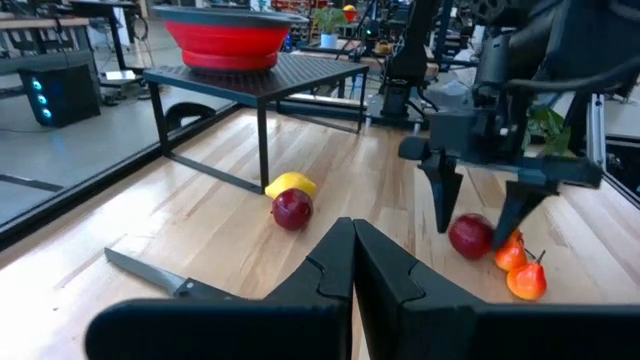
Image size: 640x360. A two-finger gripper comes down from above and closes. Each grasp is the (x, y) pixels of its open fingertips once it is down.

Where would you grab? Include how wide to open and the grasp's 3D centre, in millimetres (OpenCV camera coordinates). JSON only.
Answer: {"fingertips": [[257, 218], [326, 215]], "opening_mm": 83, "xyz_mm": [-35, 41, 388]}

